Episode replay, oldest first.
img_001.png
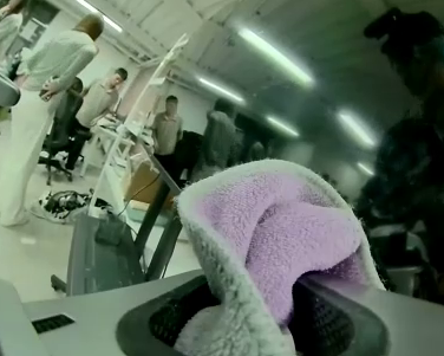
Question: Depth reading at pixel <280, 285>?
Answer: Pixel <280, 285> sits about 7.1 cm away.

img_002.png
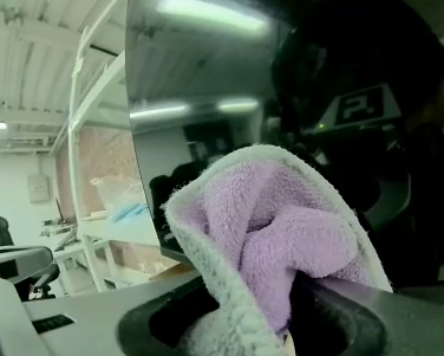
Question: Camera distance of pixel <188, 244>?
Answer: Estimated at 8.3 cm.

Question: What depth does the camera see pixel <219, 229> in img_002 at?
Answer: Depth: 8.0 cm.

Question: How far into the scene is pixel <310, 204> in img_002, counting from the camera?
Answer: Its depth is about 8.5 cm.

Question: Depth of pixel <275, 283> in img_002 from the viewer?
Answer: 7.1 cm.

